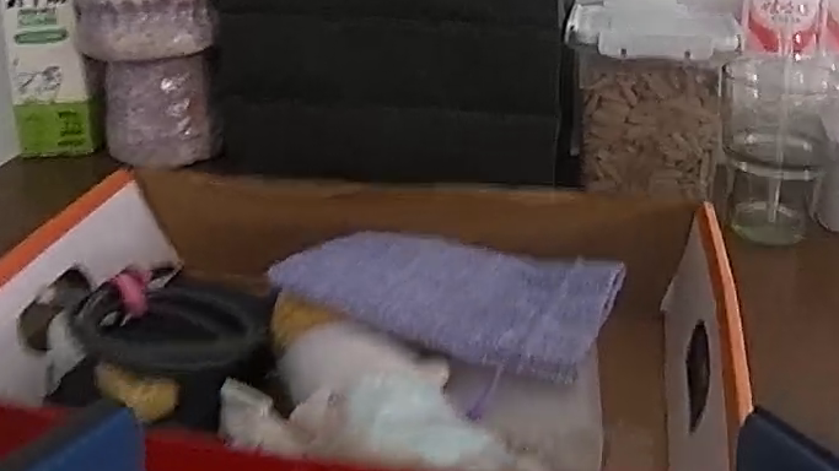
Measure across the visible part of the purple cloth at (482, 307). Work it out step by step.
Physical size: about 14.4 cm
Edge pixels: (271, 279), (603, 324)
Size in pixels = sqrt((603 - 271)^2 + (324 - 279)^2) = 335 px
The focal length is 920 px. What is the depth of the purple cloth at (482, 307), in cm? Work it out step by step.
Depth = focal length * physical size / size in pixels = 920 * 14.4 / 335 = 39.5 cm
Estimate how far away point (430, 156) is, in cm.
65.8
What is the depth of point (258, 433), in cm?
33.8
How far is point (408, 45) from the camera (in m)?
0.637
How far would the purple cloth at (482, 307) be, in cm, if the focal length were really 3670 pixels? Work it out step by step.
Depth = focal length * physical size / size in pixels = 3670 * 14.4 / 335 = 157.8 cm
